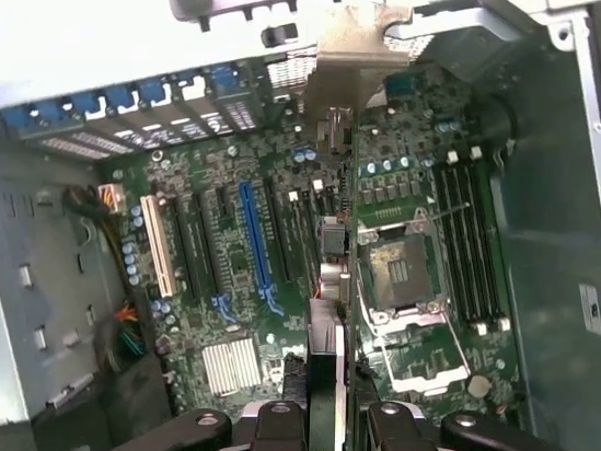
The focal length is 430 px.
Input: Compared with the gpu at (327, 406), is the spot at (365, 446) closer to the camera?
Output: Yes.
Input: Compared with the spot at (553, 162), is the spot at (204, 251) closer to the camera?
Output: No.
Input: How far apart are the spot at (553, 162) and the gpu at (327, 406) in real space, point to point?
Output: Looks like 23 cm.
